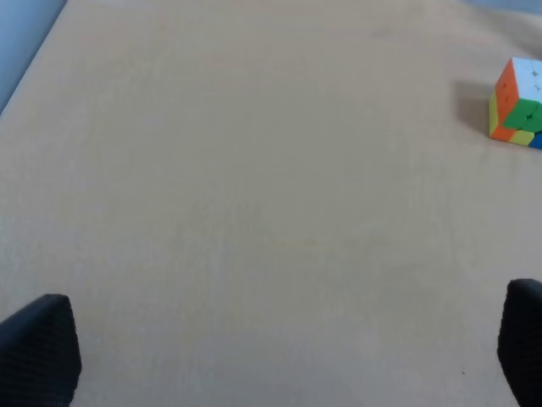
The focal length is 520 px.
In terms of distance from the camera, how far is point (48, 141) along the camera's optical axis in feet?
1.45

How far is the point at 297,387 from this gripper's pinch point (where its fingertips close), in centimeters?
24.1

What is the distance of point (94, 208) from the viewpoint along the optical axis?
0.41m

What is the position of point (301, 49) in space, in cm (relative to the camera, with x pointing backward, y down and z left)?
(-53.8, -16.1, -2.8)

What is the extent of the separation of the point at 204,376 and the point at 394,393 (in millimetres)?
126

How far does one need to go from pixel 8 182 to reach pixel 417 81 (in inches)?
15.29

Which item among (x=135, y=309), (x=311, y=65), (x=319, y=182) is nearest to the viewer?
(x=135, y=309)

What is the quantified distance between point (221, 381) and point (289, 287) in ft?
0.28

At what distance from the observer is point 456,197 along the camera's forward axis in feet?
1.46

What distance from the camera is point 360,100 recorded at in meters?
0.50

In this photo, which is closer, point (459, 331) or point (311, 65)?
point (459, 331)

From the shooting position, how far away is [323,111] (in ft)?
1.61

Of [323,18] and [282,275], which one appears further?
[323,18]

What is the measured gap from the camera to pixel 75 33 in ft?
1.71

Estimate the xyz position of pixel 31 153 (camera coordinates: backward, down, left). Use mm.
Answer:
(-432, -43, 200)

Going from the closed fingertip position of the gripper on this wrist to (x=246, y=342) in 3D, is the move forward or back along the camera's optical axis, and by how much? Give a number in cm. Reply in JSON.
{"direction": "forward", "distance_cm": 23.6}

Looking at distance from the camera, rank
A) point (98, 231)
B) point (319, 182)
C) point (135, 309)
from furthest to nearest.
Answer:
1. point (319, 182)
2. point (98, 231)
3. point (135, 309)

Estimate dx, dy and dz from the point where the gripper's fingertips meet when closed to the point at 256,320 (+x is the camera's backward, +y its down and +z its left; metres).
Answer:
(-0.246, 0.054, 0.016)

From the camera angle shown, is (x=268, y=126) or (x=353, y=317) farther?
(x=268, y=126)

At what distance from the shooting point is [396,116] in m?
0.49

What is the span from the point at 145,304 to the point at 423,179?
0.26 m

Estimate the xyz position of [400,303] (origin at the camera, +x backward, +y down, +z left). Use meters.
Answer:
(-0.384, 0.074, -0.094)

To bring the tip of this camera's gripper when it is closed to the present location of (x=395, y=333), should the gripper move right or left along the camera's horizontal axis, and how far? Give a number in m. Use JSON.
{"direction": "right", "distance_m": 0.083}

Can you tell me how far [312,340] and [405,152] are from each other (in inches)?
7.93

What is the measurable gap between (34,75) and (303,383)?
1.203 ft

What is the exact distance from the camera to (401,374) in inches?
13.95

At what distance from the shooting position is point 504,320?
0.12 metres
